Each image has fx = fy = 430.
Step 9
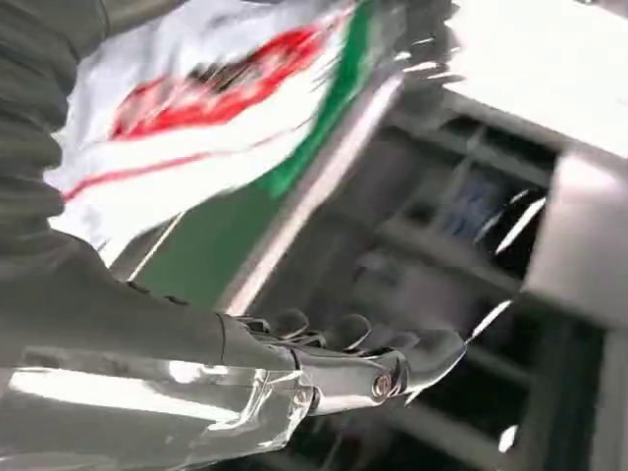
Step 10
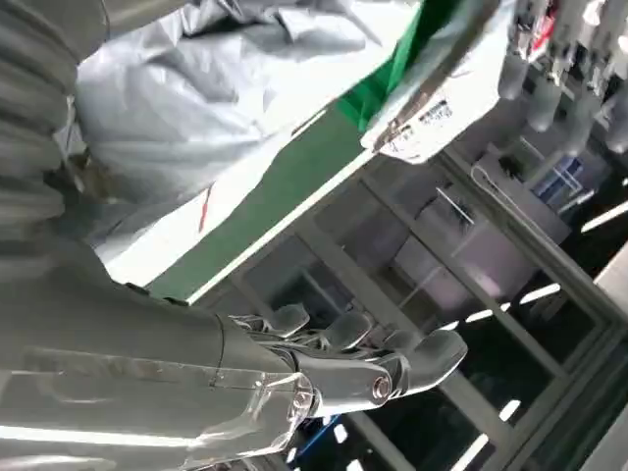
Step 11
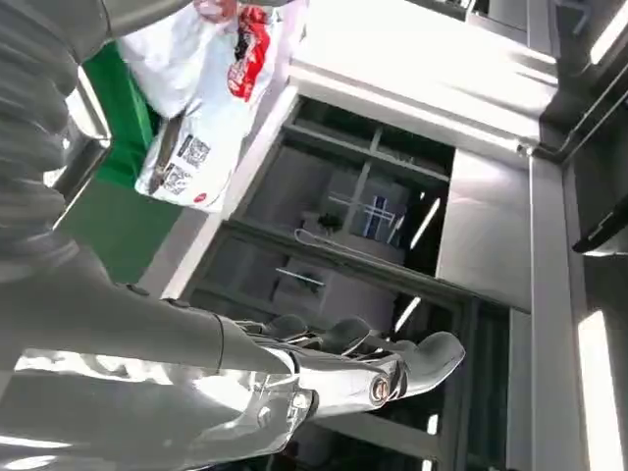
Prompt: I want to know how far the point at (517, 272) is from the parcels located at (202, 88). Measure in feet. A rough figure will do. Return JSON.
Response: {"value_ft": 10}

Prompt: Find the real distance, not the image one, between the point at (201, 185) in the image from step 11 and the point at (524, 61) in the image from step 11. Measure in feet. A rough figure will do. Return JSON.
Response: {"value_ft": 12}

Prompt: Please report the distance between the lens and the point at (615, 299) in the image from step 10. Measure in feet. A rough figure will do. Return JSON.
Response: {"value_ft": 8}

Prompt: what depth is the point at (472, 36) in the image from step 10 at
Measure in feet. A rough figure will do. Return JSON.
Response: {"value_ft": 1}

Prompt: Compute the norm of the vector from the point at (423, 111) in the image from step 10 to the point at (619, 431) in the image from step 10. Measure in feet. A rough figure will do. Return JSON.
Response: {"value_ft": 9}

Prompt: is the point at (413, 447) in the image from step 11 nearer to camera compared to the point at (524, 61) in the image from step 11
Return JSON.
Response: {"value": true}

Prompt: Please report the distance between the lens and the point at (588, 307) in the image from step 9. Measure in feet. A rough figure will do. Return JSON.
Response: {"value_ft": 9}

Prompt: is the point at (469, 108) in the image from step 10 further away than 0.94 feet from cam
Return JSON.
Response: {"value": true}

